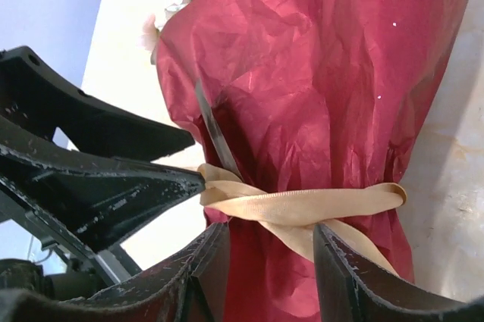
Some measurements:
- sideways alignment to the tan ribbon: 0.9 centimetres right
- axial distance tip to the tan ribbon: 1.5 centimetres
